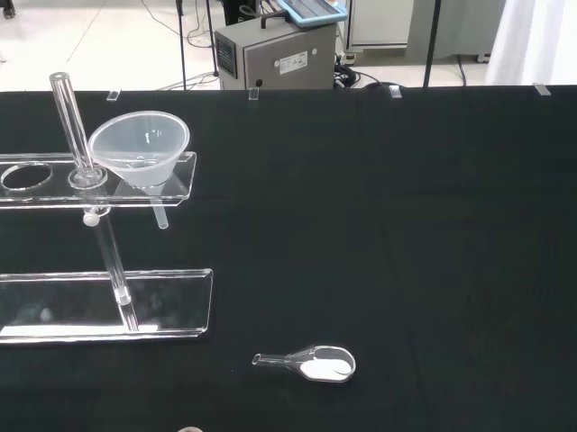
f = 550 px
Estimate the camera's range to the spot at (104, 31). Depth: 299 cm.
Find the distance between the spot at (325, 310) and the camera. It's 63 cm away.
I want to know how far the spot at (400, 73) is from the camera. Its depth is about 264 cm.
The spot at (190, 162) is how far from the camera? Close to 53 cm.
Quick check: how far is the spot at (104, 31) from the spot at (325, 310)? About 280 cm apart.
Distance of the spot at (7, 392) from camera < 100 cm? Yep.
